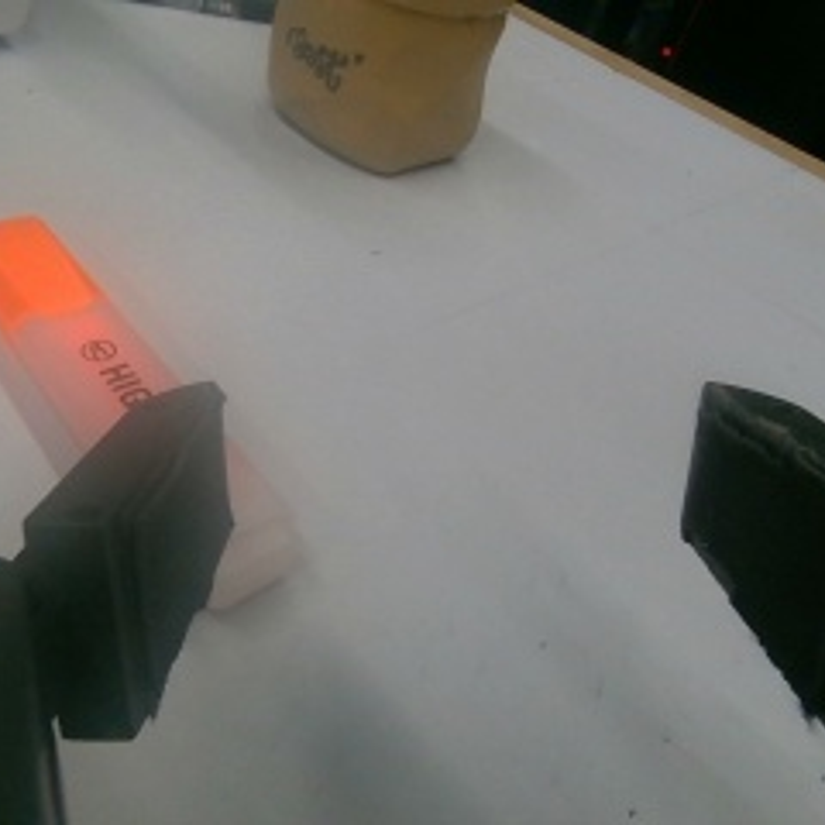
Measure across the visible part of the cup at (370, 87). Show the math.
Real span ~ 8.0 cm
Edges: (269, 87), (482, 87)
Span in the image = 482 - 269 = 213 px
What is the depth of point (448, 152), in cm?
28.7
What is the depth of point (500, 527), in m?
0.168
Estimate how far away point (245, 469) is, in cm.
15.7
